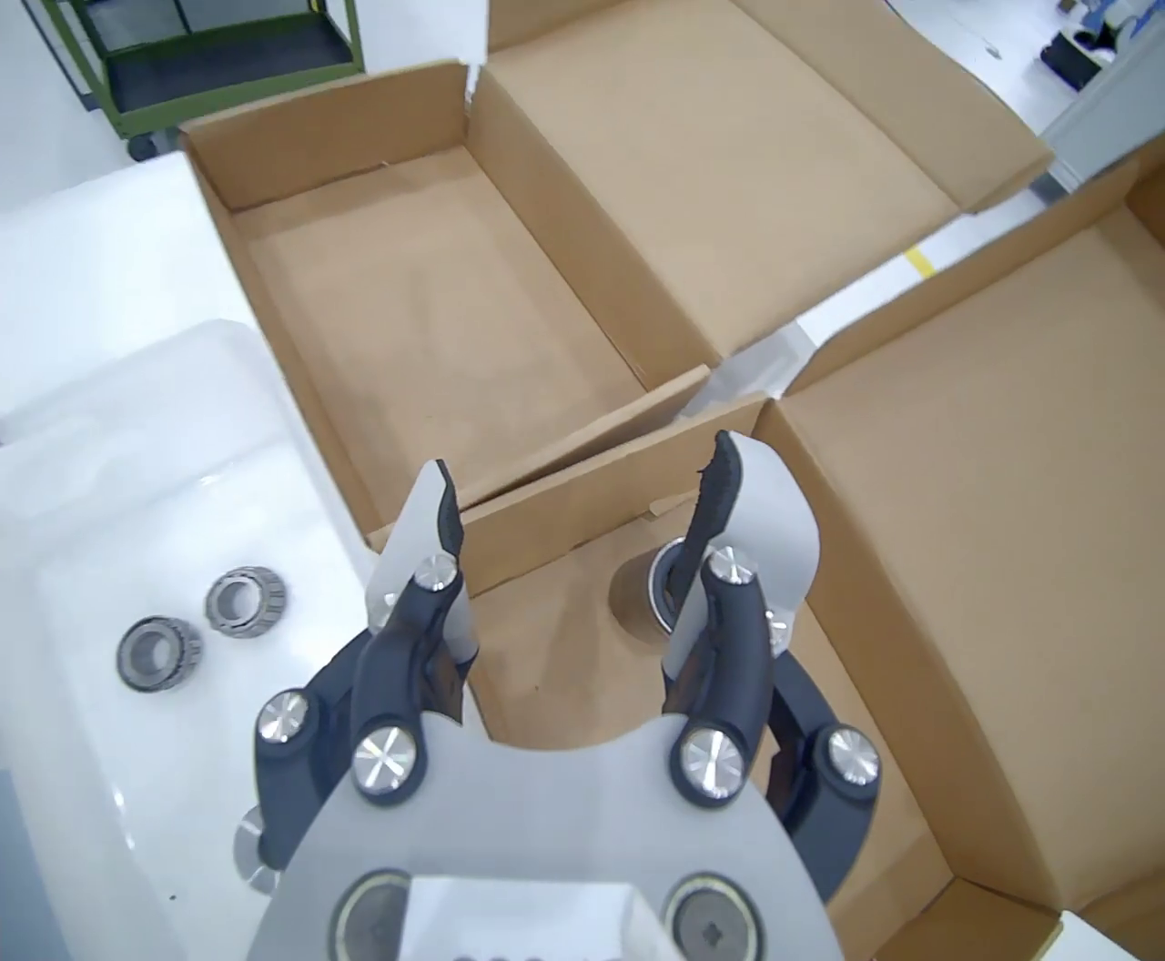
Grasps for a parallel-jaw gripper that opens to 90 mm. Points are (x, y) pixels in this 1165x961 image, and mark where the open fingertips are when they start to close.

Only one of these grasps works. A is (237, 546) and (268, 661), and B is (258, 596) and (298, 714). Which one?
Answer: A

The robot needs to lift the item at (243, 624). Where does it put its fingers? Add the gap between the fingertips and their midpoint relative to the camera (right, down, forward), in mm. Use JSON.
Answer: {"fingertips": [[238, 661], [263, 548]], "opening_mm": 59, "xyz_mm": [-173, 77, 230]}

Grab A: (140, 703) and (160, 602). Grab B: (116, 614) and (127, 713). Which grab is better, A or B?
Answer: A

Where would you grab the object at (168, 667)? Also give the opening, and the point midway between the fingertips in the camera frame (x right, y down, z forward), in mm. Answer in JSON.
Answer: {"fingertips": [[161, 712], [171, 595]], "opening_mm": 59, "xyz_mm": [-213, 100, 217]}

